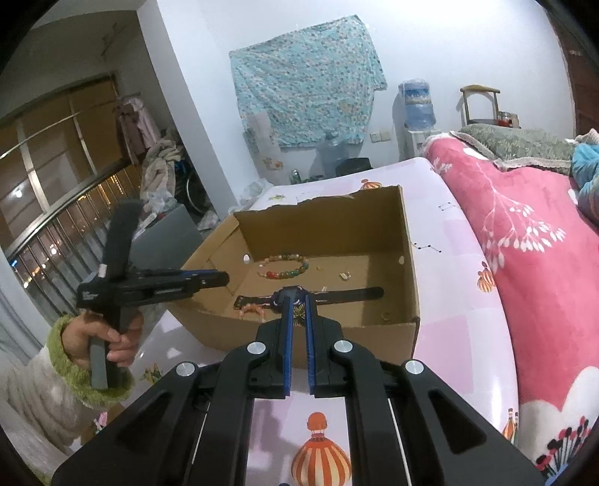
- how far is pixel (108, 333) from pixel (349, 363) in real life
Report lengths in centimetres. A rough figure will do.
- Roughly 23 centimetres.
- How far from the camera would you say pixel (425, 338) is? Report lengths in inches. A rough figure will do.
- Roughly 9 inches.
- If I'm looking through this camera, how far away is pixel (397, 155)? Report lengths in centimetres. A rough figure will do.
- Roughly 180 centimetres.
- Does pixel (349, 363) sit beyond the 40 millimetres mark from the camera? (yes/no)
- Yes.
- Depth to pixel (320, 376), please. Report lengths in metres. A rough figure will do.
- Roughly 0.07 metres.
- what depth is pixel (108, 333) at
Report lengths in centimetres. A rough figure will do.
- Roughly 16 centimetres.
